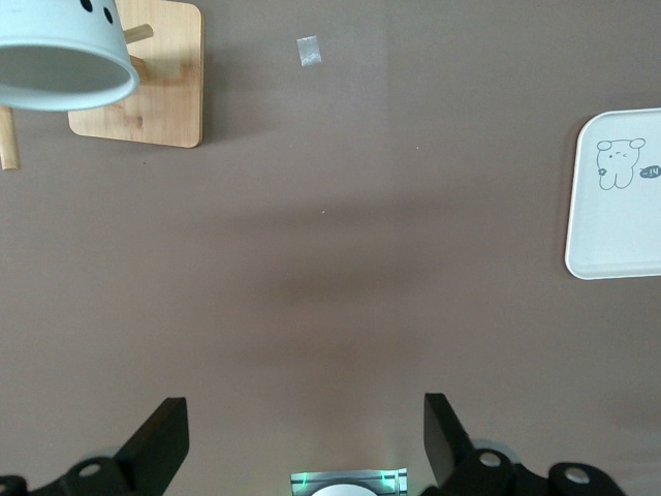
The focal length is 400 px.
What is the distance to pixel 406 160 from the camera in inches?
20.05

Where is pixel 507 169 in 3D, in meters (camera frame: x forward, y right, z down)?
(0.512, 0.223, -0.106)

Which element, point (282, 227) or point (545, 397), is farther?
point (545, 397)

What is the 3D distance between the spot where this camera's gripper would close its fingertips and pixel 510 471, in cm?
8.5

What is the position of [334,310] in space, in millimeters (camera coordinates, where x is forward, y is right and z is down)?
(572, 0, 83)

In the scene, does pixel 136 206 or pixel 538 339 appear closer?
pixel 136 206

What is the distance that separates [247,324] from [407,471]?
0.366 meters

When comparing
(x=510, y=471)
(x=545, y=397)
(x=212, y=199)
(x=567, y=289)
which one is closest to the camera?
(x=510, y=471)

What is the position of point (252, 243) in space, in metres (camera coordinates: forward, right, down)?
(0.543, -0.110, -0.012)

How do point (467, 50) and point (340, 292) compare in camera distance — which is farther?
point (340, 292)

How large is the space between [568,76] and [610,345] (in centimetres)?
38.7

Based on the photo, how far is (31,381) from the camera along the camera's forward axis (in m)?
0.610

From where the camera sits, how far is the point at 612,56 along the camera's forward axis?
0.471 metres

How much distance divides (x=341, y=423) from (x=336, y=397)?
0.162ft

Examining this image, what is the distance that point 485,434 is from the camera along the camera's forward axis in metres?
0.634

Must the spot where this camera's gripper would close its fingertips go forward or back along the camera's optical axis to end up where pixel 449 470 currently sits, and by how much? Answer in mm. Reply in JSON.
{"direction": "back", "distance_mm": 49}

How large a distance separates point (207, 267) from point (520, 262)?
432mm

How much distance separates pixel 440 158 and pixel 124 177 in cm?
40.9

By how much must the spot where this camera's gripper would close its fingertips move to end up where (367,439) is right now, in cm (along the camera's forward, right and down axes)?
(47.5, 6.4, 23.8)

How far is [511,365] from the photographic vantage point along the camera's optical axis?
0.597m

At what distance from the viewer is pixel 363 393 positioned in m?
0.613

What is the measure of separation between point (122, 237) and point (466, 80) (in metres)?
0.489

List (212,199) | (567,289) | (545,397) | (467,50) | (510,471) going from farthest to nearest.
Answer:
(545,397) → (567,289) → (212,199) → (467,50) → (510,471)

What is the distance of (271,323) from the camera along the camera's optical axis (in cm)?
57.9

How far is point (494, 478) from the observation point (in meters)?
0.096

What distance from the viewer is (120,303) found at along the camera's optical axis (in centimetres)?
57.0

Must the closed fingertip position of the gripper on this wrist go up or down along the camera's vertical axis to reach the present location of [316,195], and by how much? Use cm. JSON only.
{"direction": "up", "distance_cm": 13.6}
